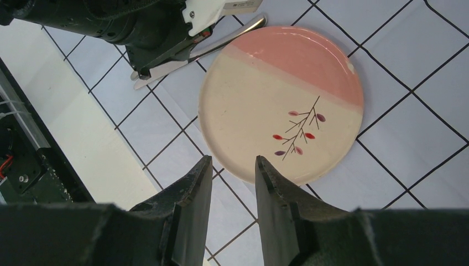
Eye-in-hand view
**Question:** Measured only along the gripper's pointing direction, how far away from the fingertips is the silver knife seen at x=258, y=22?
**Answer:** about 24.4 centimeters

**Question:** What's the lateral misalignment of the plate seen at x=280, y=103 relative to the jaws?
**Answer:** right by 6.0 centimeters

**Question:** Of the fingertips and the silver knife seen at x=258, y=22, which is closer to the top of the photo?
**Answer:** the silver knife seen at x=258, y=22

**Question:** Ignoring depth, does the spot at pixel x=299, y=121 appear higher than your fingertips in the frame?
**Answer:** yes

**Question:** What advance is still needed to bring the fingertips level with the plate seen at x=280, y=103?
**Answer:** about 14.4 centimeters

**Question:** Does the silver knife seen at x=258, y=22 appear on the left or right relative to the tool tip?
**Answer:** right

